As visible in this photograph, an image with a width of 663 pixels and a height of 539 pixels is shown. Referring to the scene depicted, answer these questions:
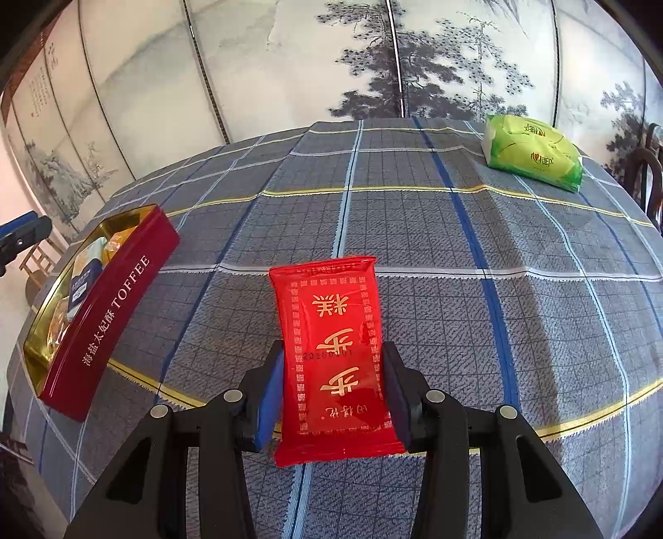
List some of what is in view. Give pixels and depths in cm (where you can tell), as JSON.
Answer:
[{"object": "tin", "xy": [112, 315]}, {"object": "green packet", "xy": [533, 151], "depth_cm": 19.5}, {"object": "red packet", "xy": [332, 344], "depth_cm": 11.7}]

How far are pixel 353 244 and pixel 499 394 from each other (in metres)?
0.143

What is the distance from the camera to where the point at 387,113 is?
0.518 meters

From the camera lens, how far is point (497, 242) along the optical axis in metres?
0.166

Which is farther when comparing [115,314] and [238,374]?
[115,314]

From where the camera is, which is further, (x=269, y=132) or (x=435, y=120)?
(x=269, y=132)

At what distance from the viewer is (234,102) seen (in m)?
0.531

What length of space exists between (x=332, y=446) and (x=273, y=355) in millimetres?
48

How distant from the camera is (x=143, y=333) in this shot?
16.7 centimetres

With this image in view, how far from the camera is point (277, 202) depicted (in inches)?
9.96

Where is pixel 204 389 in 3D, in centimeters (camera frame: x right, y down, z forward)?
(-7.8, 6.6, 13.1)

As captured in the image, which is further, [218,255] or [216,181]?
[216,181]

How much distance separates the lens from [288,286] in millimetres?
132

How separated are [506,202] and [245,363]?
25.8 centimetres

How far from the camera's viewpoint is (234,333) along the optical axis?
155mm

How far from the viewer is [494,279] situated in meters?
0.147

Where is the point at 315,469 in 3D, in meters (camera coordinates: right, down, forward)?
(-0.008, 0.089, 0.096)

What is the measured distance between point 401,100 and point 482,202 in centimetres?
45.9
